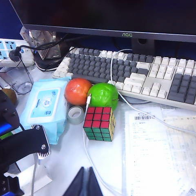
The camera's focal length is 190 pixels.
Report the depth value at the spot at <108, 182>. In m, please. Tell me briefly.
Estimated at 0.376m.

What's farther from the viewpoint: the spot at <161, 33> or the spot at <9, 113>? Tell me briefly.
Farther: the spot at <161, 33>

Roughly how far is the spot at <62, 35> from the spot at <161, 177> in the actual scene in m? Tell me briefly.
The distance is about 0.494m.

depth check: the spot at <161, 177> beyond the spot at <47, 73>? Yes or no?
no

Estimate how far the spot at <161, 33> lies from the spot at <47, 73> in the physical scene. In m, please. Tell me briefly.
Straight line: 0.429m.

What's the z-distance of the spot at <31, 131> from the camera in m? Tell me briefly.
0.331m or so.

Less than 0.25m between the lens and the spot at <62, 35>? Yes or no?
no

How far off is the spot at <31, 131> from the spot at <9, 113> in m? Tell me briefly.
It's about 0.071m.

